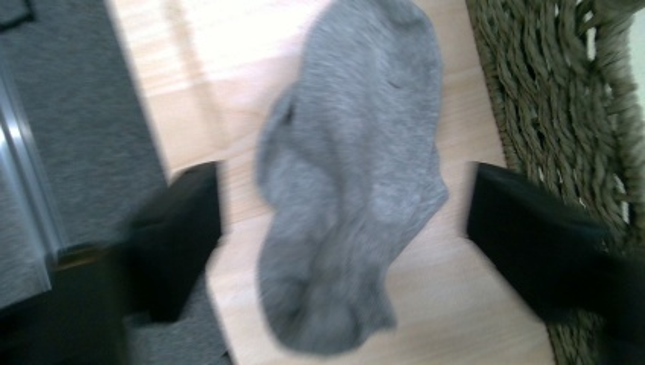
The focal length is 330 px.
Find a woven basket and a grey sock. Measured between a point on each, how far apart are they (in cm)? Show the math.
Woven basket: pixel (551, 43), depth ≈ 11.6 cm
Grey sock: pixel (352, 187), depth ≈ 16.1 cm
Offset in the image plane ≈ 8.5 cm
Depth offset = 16.1 − 11.6 = 4.5 cm
Straight-line distance = √(offset in the image plane² + depth offset²) = √(8.5² + 4.5²) = 9.6 cm
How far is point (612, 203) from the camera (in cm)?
11.2
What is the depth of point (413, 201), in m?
0.164
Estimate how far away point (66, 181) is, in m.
0.836
